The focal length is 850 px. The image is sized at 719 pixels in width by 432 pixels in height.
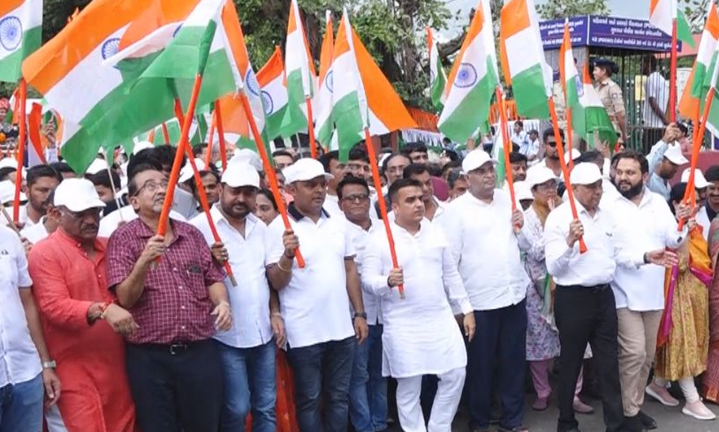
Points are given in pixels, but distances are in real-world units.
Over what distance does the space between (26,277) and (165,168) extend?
1492 mm

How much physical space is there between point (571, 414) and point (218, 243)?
2600 mm

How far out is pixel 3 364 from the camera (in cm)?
389

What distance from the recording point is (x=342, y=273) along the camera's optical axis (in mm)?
5026

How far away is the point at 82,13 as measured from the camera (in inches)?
182

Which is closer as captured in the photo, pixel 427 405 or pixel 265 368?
pixel 265 368

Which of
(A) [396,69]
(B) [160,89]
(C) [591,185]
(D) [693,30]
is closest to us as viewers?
(B) [160,89]

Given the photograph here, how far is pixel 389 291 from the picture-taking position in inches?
204

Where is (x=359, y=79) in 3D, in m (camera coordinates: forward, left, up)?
(5.70, 0.00, 0.91)

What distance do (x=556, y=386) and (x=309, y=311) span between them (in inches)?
109

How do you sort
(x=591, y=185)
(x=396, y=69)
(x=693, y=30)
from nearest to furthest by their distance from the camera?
(x=591, y=185) → (x=693, y=30) → (x=396, y=69)

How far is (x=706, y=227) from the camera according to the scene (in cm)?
648

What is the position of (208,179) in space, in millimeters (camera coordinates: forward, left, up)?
(5610, 996, 239)

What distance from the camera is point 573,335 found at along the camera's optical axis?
5364mm

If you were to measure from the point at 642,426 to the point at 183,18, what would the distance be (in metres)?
3.83

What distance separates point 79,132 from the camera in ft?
14.6

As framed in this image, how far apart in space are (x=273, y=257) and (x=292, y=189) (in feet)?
1.51

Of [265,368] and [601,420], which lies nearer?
[265,368]

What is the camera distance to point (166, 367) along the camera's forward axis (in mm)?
4246

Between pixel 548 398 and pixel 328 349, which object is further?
pixel 548 398

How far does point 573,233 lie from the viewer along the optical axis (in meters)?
5.13

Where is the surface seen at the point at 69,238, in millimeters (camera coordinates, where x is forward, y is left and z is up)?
(4344, 1485, -118)

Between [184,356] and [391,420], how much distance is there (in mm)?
2104
